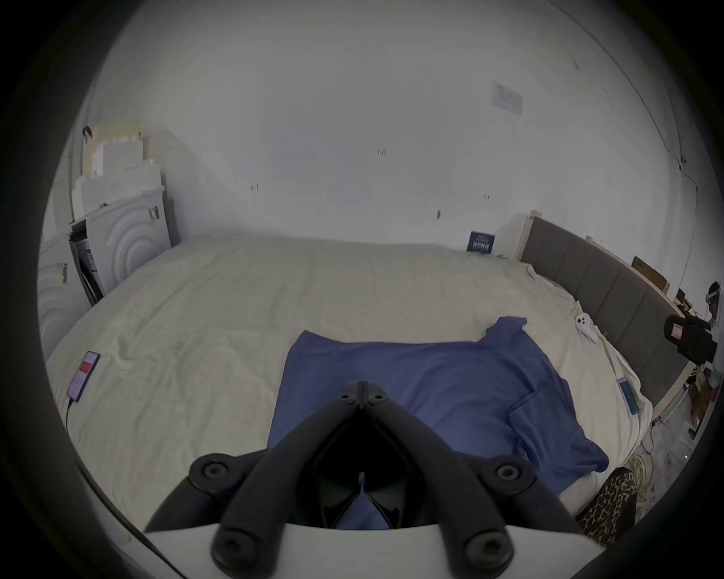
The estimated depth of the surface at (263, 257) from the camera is 784mm.
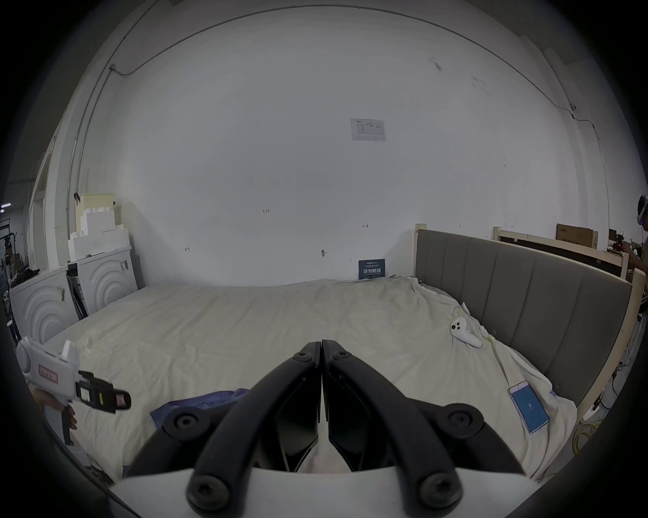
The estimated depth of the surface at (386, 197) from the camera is 1137mm.
